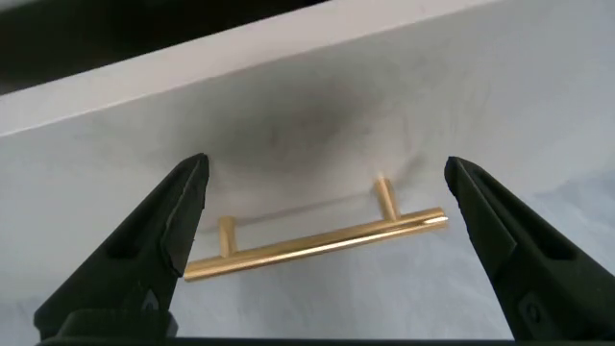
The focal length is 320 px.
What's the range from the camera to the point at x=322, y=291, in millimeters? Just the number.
610
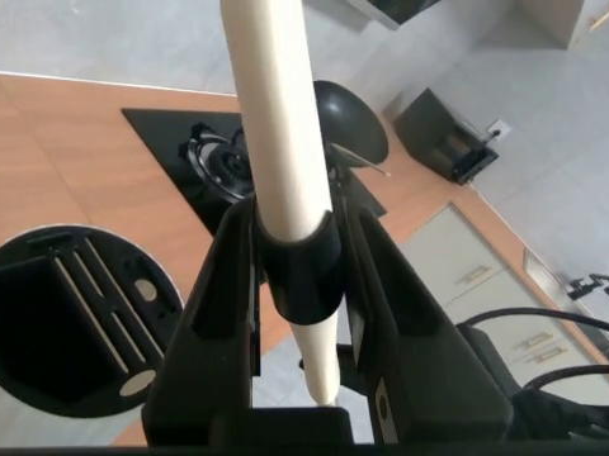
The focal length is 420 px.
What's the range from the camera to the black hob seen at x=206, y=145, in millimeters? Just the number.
754
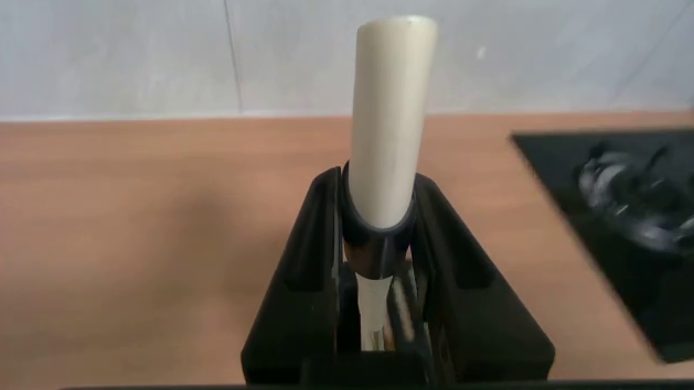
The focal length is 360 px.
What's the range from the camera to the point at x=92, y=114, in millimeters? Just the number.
623
